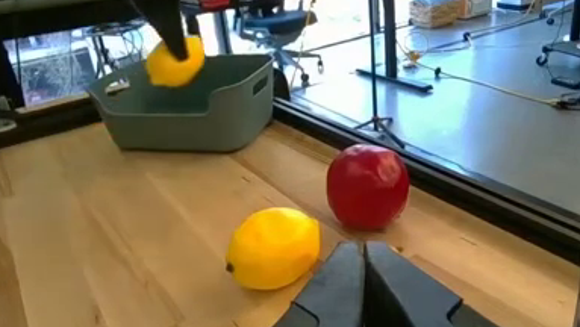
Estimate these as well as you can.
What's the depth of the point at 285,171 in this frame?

Around 0.503 m.

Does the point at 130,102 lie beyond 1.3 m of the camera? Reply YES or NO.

NO.

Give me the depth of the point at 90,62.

Around 3.313 m.

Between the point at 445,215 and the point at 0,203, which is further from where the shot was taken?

The point at 0,203.

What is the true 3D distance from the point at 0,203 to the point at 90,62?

Around 3.059 m.

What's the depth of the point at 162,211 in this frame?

Around 0.458 m.

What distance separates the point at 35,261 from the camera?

Around 0.406 m.

